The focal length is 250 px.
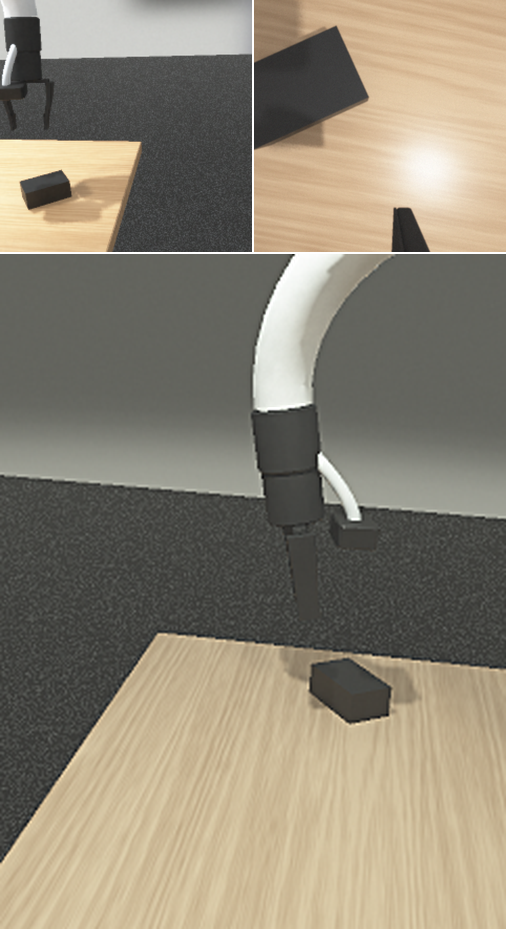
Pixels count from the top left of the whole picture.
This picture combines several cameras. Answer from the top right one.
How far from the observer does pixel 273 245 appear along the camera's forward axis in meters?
0.20

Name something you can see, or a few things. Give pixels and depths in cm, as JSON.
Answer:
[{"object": "block", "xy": [294, 89], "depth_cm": 16.2}]

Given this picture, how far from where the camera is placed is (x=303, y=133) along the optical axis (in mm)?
198

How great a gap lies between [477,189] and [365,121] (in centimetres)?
10.8

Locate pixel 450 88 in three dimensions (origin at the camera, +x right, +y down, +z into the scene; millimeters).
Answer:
(57, -30, 206)

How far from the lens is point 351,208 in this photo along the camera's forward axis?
203 millimetres

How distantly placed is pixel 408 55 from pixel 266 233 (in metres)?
0.18

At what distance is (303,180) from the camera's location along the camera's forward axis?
199mm

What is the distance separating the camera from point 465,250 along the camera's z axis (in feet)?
0.69

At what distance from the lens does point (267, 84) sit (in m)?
0.16

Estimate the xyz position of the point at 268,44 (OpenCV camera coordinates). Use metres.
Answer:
(-0.089, -0.066, 0.195)

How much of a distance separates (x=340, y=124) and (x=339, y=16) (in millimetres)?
87

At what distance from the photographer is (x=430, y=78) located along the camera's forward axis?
0.20 meters

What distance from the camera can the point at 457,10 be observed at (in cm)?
20.5
